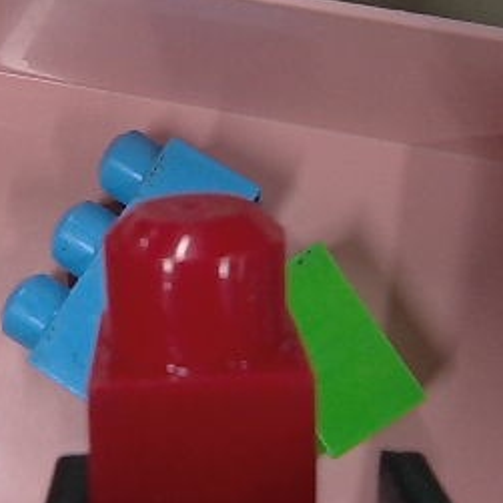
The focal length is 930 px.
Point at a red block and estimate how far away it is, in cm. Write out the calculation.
Position in the image: (203, 445)
Edge pixels: (91, 413), (313, 409)
Apparent span = sqrt((313 - 91)**2 + (413 - 409)**2) = 222 px
Actual span ~ 3.2 cm
Depth = focal length * actual span / apparent span = 930 * 3.2 / 222 = 13.4 cm
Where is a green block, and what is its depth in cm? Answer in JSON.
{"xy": [363, 381], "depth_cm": 30.9}
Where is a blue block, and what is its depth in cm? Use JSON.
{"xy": [53, 319], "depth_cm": 32.2}
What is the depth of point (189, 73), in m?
0.337
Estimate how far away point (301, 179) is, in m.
0.359
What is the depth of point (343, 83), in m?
0.314
